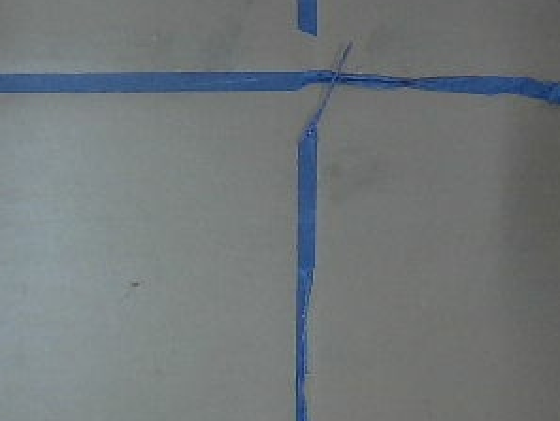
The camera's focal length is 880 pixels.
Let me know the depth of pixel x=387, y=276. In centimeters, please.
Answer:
around 47.8 cm
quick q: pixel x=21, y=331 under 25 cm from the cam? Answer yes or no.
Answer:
no
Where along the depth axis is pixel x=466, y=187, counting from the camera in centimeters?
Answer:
around 46.4 cm
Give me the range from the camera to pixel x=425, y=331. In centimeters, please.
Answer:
around 48.6 cm
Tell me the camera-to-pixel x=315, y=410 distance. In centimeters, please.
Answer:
around 49.9 cm
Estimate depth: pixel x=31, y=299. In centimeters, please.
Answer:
around 48.1 cm
